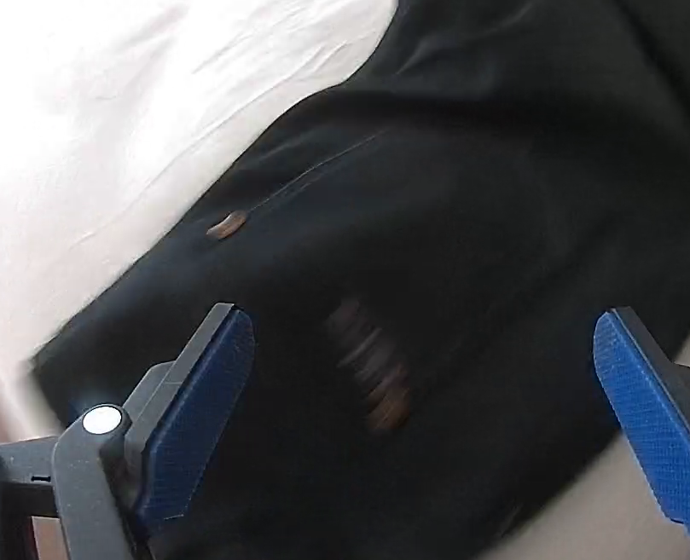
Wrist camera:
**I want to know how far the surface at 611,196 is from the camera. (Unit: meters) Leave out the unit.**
0.237

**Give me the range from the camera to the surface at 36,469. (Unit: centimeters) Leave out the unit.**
7.2

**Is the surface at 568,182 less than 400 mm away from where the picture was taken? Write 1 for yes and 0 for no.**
1

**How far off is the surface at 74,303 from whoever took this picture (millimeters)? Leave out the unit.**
299

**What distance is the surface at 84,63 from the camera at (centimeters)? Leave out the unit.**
43.2

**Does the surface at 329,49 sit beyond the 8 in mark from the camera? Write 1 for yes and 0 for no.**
1

